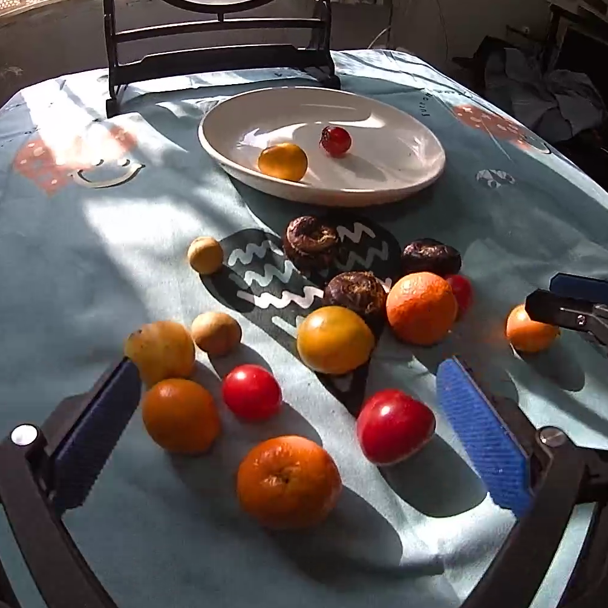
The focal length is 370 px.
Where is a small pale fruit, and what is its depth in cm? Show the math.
Location: (215, 331)
Edges: (199, 315), (233, 349)
Size in pixels = sqrt((233 - 199)**2 + (349 - 315)**2) = 48 px
Physical size ~ 2.7 cm
Depth = focal length * physical size / size in pixels = 370 * 2.7 / 48 = 20.8 cm
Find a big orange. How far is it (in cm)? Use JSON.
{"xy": [288, 481], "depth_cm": 13.0}
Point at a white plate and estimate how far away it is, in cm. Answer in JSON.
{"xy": [396, 156], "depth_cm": 39.2}
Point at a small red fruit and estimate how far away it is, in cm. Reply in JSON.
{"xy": [251, 391], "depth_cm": 17.5}
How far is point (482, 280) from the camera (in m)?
0.264
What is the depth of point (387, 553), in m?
0.129
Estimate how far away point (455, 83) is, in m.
0.635
